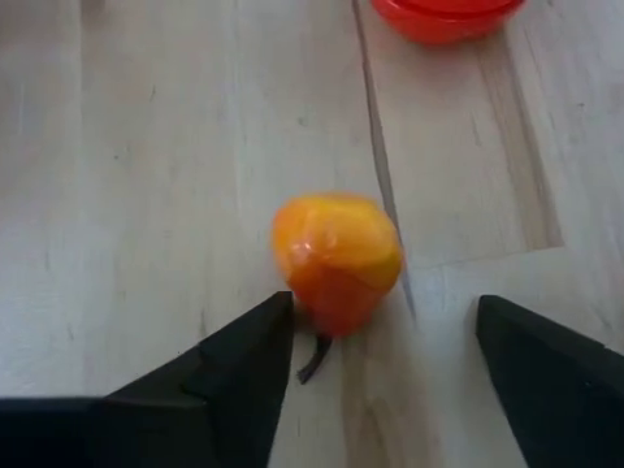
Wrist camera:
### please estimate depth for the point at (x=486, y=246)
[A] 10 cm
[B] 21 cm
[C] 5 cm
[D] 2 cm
A

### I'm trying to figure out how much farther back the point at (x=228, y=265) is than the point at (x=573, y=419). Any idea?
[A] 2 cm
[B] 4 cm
B

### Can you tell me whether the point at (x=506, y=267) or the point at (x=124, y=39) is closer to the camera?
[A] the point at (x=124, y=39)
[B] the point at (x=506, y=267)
B

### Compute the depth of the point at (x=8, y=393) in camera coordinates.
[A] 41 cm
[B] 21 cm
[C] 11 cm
C

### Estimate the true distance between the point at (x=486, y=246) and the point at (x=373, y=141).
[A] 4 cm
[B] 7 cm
A

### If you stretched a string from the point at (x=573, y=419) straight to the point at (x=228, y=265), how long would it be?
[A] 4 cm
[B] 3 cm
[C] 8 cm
C

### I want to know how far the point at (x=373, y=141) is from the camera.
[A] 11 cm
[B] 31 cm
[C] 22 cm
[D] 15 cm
A

